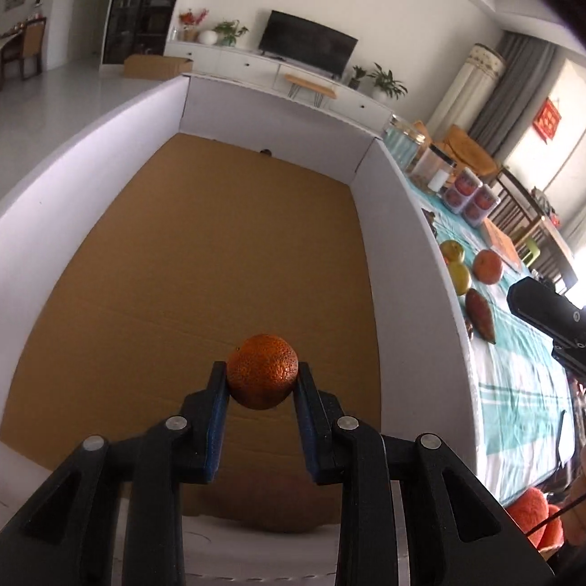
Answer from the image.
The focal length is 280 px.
Width across the large red-orange fruit at pixel [263, 367], please. Answer: 2.7 cm
Compute the depth of the yellow-green round fruit at pixel [461, 277] in camera coordinates. Answer: 31.8 cm
whats closer to the camera the large red-orange fruit at pixel [263, 367] or the dark brown wrinkled fruit at pixel [478, 312] Answer: the large red-orange fruit
Please compute the straight-line distance between the large red-orange fruit at pixel [263, 367] and the dark brown wrinkled fruit at pixel [478, 312]. Answer: 38.3 cm
